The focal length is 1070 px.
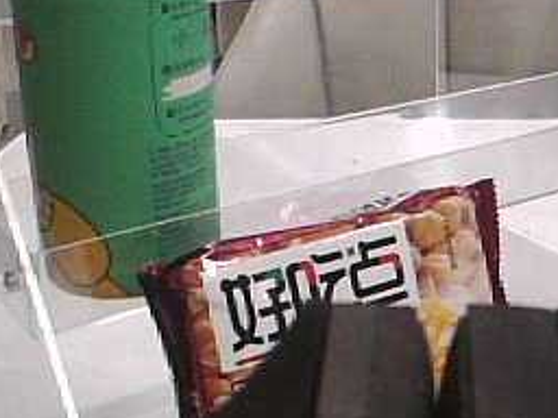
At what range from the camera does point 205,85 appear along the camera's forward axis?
1.284 ft

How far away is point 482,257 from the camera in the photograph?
1.346ft

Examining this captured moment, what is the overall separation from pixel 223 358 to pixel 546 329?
0.854 ft

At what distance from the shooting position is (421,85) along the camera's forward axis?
1050 mm

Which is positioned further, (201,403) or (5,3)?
(5,3)

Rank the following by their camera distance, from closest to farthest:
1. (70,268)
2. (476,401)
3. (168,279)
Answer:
1. (476,401)
2. (168,279)
3. (70,268)

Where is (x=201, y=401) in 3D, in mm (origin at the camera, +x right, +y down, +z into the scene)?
(-24, 63, 363)

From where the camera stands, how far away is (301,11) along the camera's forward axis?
102.6 centimetres

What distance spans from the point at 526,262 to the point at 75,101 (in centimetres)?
36.0

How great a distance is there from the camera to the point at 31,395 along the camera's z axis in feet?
1.791

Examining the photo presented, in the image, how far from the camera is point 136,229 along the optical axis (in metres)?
0.387

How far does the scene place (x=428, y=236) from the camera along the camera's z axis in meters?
0.397

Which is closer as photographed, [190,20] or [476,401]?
[476,401]

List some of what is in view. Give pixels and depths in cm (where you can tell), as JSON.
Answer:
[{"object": "green bottle", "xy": [112, 16], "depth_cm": 36.1}, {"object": "snack packet", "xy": [338, 294]}]

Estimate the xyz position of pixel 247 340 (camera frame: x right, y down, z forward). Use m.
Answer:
(-0.010, 0.043, 0.363)

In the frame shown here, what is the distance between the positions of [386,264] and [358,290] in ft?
0.049

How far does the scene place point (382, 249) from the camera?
0.386 meters

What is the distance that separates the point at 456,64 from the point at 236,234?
29.89 inches
